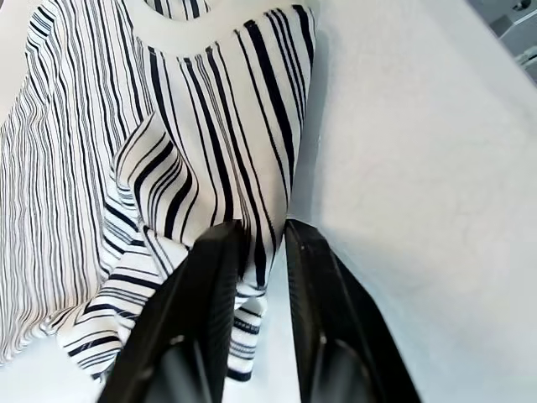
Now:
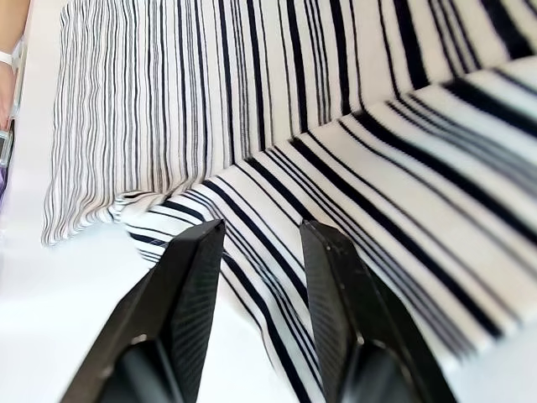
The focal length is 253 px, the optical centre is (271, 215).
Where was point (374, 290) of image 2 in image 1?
on the gripper
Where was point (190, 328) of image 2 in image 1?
on the gripper
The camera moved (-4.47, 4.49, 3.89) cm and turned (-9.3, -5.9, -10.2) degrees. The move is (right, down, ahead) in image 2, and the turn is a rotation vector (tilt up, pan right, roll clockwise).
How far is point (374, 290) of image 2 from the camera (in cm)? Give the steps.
Match in image 1: it moves with the camera, so can't triangulate
Estimated depth ~ 6.0 cm
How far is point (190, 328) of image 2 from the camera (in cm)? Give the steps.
Match in image 1: it moves with the camera, so can't triangulate
Estimated depth ~ 6.5 cm
